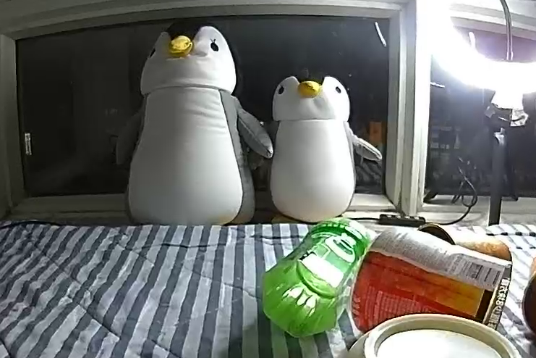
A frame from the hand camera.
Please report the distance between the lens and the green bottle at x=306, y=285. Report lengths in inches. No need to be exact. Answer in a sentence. In this image, the depth of the green bottle at x=306, y=285 is roughly 12 inches.
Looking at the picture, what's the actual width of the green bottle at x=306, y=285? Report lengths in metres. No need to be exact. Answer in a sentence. A gripper closing on the green bottle at x=306, y=285 needs an opening of about 0.05 metres.
